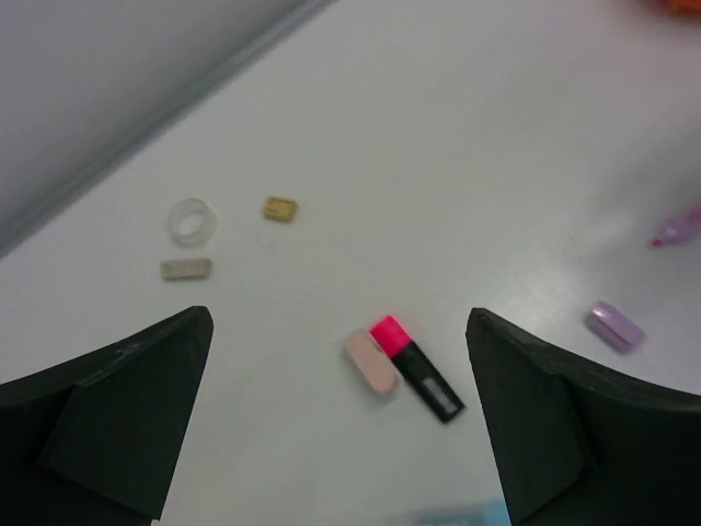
Does moving the pink cap @ x=388, y=333 a short way to the left in the image take it farther from the small beige block @ x=278, y=208?

No

If I drag the pink cap @ x=388, y=333 straight toward the small beige block @ x=278, y=208, which way does it move in the image, left or right?

Left

Measuring distance in pixels from the image's bottom edge, which of the pink cap @ x=388, y=333 or the small beige block @ x=278, y=208 is closer?

The pink cap

